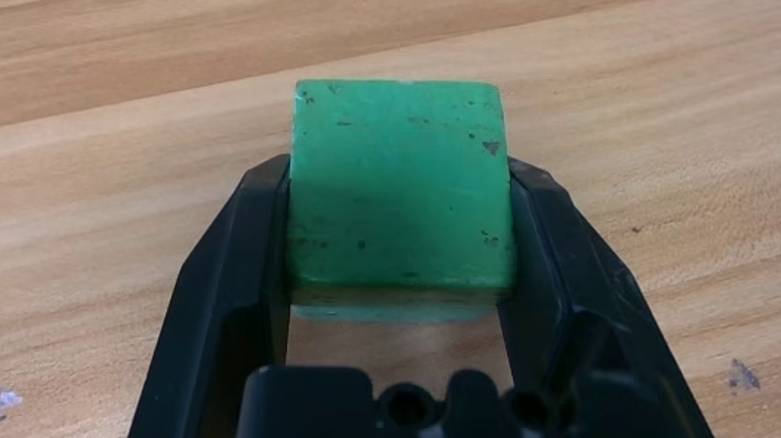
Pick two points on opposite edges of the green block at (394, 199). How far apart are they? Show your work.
True span ≈ 3.8 cm
Opposite edges: (289, 199), (510, 199)
Span in the image = 510 - 289 = 221 px
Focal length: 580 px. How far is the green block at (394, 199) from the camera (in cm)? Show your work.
Depth = focal length × true span / span in the image = 580 × 3.8 / 221 = 10.0 cm
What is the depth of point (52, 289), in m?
0.14
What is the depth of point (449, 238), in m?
0.10
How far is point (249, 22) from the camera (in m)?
0.18
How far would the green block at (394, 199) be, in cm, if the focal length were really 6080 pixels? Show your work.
Depth = focal length × true span / span in the image = 6080 × 3.8 / 221 = 104.5 cm
